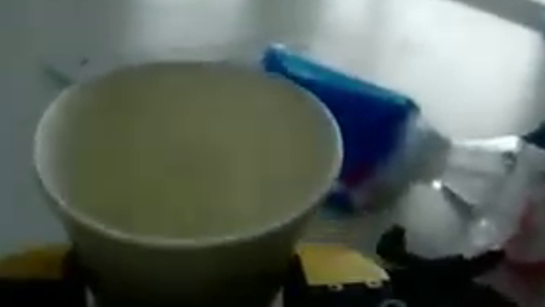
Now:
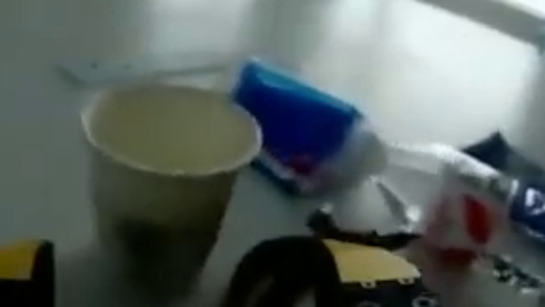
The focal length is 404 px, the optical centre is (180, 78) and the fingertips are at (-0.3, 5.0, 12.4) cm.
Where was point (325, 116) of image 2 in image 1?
[375, 110]
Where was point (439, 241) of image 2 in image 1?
[526, 254]
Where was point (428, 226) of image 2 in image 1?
[510, 236]
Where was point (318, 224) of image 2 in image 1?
[390, 241]
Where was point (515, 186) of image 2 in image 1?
out of view
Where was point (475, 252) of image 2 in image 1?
out of view
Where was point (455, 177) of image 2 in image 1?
[537, 175]
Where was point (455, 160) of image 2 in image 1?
[533, 155]
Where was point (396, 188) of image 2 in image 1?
[464, 192]
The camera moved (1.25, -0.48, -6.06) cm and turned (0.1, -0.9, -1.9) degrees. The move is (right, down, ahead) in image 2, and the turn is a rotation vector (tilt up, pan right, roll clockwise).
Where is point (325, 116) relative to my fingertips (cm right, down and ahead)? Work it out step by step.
Match in image 1: (375, 110)
Lens distortion: too large to triangulate
Depth ≈ 27.3 cm
Right of the camera ≈ 10.3 cm
Down from the camera ≈ 2.7 cm
Offset = (right, down, depth) - fingertips = (10.3, 2.7, 27.3) - (-0.3, 5.0, 12.4) = (10.6, -2.3, 14.9) cm
Between the fingers? no
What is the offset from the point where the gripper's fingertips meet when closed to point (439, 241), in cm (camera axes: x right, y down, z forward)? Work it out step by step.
Match in image 1: (526, 254)
Lens distortion: too large to triangulate
Depth ≈ 18.5 cm
Right of the camera ≈ 15.1 cm
Down from the camera ≈ 9.5 cm
Offset = (right, down, depth) - fingertips = (15.1, 9.5, 18.5) - (-0.3, 5.0, 12.4) = (15.4, 4.5, 6.1) cm
Between the fingers? no
